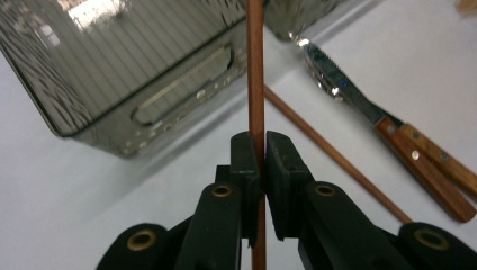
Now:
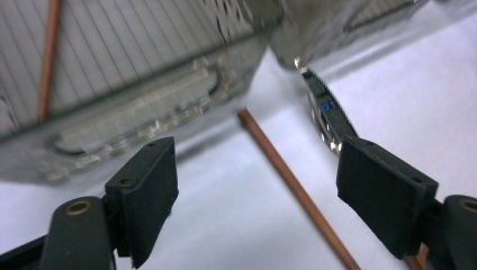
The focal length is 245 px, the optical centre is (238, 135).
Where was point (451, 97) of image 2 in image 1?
[432, 35]
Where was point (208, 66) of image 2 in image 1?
[224, 44]
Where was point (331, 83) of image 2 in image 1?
[323, 45]
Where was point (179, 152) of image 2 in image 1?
[213, 119]
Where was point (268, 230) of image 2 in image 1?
hidden
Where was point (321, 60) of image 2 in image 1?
[310, 28]
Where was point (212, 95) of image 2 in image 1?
[229, 69]
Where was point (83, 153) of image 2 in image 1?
[151, 124]
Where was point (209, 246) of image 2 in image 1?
hidden
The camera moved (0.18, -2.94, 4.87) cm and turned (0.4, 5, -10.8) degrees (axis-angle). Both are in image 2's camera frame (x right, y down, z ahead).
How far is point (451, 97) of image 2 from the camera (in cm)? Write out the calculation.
Match in image 1: (432, 35)
Lens distortion: small
Corrected for the turn = (432, 35) rotated by (-0.4, -5, 10.8) degrees = (413, 77)
Parallax in x = 413 - 451 = -38 px
Pixels from centre = 413 - 238 = 175 px
Depth = (focal length * move right - pixels from centre * move ahead) / parallax = (245 * 0.18 - 175 * 4.87) / (-38) = (44.1 - 852.25) / (-38) = -808.15 / (-38) = 21.3 cm
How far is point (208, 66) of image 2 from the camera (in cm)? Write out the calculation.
Match in image 1: (224, 44)
Lens distortion: small
Corrected for the turn = (224, 44) rotated by (-0.4, -5, 10.8) degrees = (220, 42)
Parallax in y = 42 - 66 = -24 px
Pixels from centre = 42 - 135 = -93 px
Depth = (focal length * move down - pixels from centre * move ahead) / parallax = (245 * (-2.94) - (-93) * 4.87) / (-24) = (-720.3 - (-452.91)) / (-24) = -267.39 / (-24) = 11.1 cm
